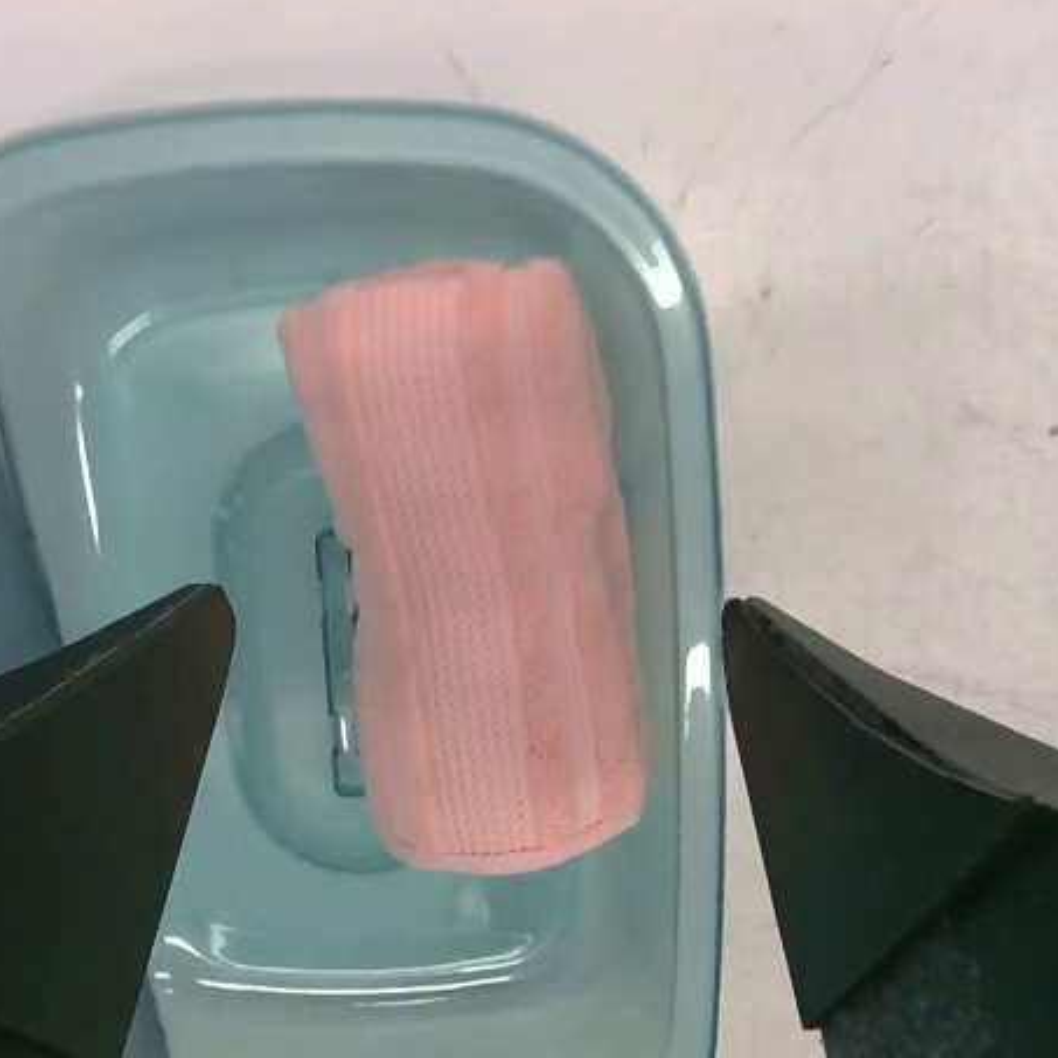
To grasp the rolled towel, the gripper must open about 8 cm.
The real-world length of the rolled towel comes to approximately 18 cm.
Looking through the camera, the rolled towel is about 26 cm away.
